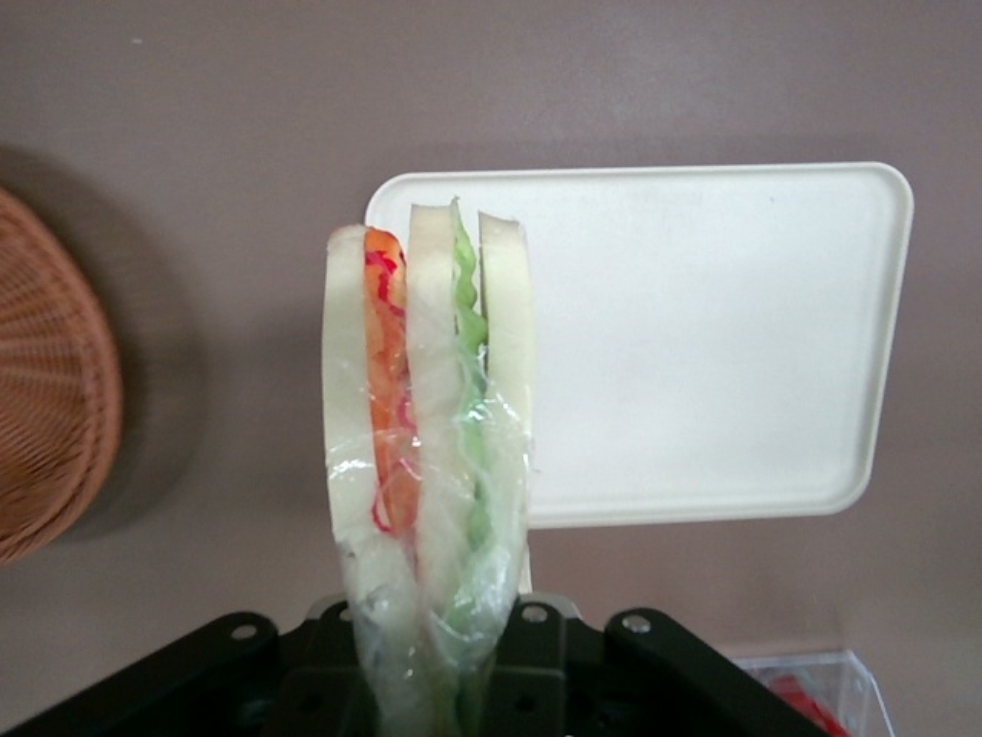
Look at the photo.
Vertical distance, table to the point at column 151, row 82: 0.0 centimetres.
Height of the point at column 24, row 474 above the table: 2.2 centimetres.
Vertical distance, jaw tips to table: 28.3 centimetres.
